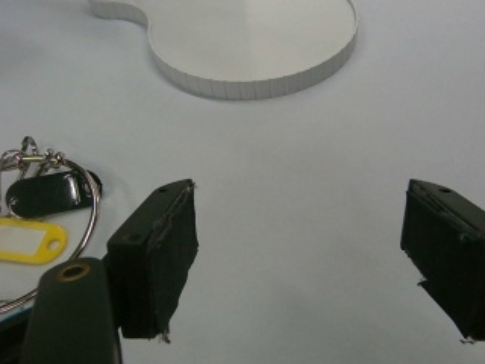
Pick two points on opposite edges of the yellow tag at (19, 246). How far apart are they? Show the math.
True size ~ 2.3 cm
Edges: (18, 262), (23, 220)
Size in pixels = sqrt((23 - 18)**2 + (262 - 220)**2) = 42 px
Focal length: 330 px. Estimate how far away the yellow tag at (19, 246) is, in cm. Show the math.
Distance = focal length * true size / size in pixels = 330 * 2.3 / 42 = 18.1 cm
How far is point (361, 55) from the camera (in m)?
0.252
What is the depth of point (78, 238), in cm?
17.6
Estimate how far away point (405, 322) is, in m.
0.145
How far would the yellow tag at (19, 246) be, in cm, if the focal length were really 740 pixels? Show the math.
Distance = focal length * true size / size in pixels = 740 * 2.3 / 42 = 40.5 cm
